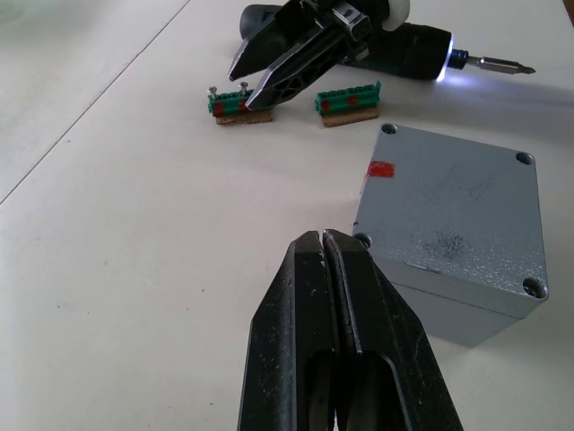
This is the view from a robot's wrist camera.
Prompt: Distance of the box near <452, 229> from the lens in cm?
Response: 13.6 cm

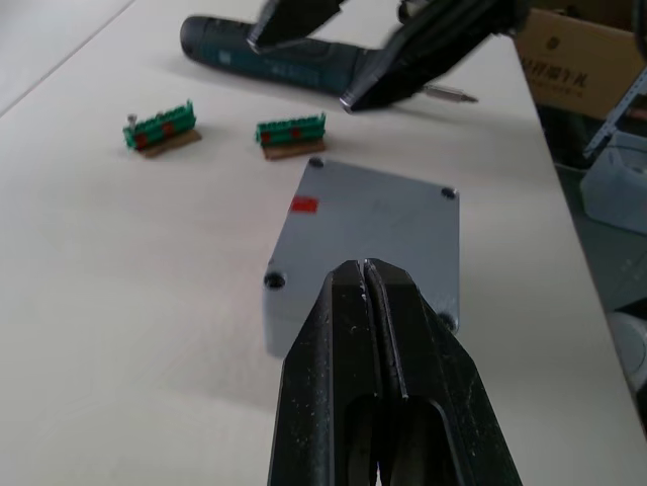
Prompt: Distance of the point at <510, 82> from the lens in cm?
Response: 36.5 cm

